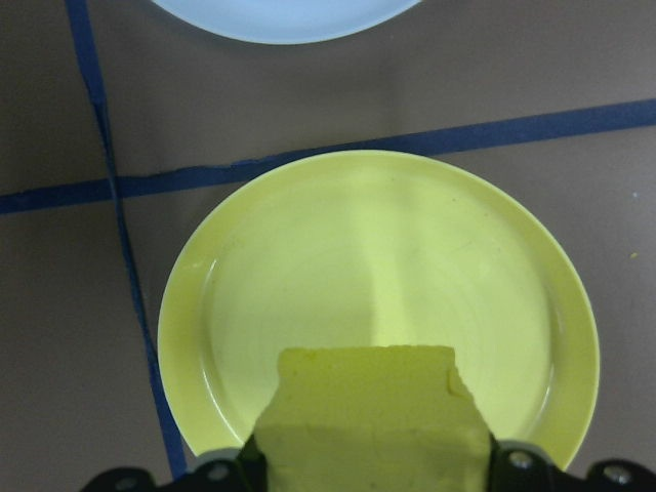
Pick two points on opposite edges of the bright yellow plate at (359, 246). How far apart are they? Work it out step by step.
True size ≈ 19.7 cm
Edges: (164, 298), (590, 312)
Size in the image = √((590 − 164)² + (312 − 298)²) = 426 px
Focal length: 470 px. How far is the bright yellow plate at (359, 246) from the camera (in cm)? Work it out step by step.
Depth = focal length × true size ÷ size in the image = 470 × 19.7 ÷ 426 = 21.7 cm
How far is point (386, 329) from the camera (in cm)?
23.0
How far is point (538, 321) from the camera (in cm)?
21.9
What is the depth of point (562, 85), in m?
0.21
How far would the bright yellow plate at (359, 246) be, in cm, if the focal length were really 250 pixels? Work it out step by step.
Depth = focal length × true size ÷ size in the image = 250 × 19.7 ÷ 426 = 11.6 cm
